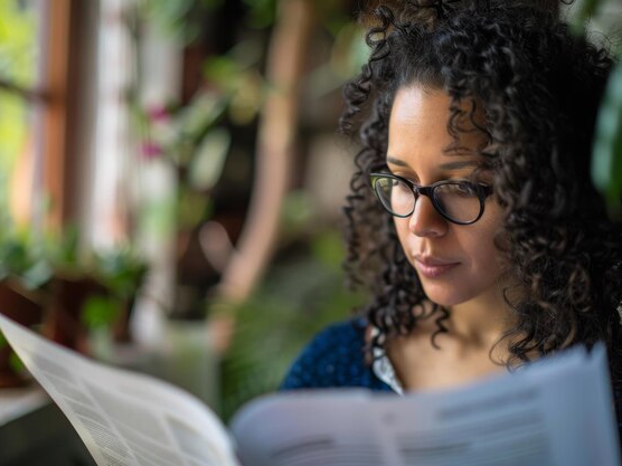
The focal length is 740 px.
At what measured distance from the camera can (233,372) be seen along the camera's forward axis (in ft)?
8.10

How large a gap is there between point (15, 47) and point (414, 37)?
1.13 meters

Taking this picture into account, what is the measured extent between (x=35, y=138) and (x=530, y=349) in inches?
58.2

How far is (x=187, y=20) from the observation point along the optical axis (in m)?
2.89

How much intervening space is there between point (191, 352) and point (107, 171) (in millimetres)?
597

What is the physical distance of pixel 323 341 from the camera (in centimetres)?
122

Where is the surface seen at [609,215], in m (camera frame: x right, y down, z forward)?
(0.35, -0.02, 0.87)

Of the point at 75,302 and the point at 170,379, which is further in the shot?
the point at 170,379

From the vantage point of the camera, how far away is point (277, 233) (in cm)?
266

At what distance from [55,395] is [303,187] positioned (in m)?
3.59

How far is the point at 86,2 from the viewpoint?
2108 millimetres

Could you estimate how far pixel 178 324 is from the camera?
252 centimetres

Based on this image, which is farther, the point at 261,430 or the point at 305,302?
the point at 305,302

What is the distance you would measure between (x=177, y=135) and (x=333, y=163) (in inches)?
73.4

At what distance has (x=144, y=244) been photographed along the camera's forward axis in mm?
2592

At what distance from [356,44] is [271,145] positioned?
745 millimetres

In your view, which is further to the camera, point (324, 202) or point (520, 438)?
point (324, 202)

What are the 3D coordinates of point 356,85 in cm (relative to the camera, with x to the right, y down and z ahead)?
(7, -22, 112)

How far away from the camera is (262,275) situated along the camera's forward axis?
2.65 metres

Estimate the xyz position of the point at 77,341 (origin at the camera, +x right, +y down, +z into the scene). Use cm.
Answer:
(-48, 22, 154)

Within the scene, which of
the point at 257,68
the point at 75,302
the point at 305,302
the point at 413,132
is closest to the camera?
the point at 413,132

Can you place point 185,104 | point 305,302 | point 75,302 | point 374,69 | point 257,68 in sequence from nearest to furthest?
1. point 374,69
2. point 75,302
3. point 305,302
4. point 185,104
5. point 257,68

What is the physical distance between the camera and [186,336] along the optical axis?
231cm
